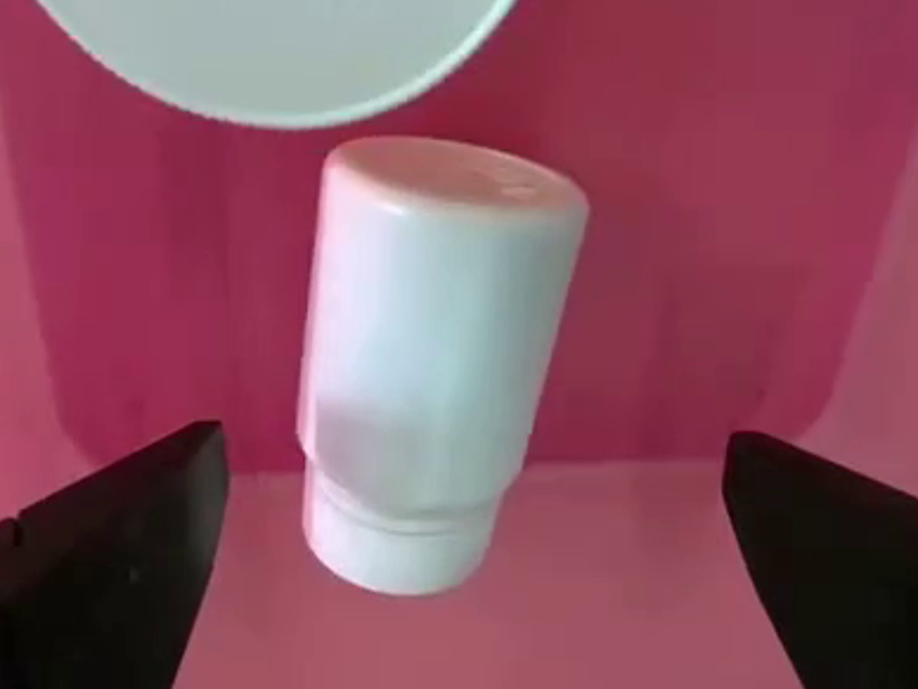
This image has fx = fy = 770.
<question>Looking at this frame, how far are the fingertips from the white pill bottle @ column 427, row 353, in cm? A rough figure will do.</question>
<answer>2 cm.</answer>
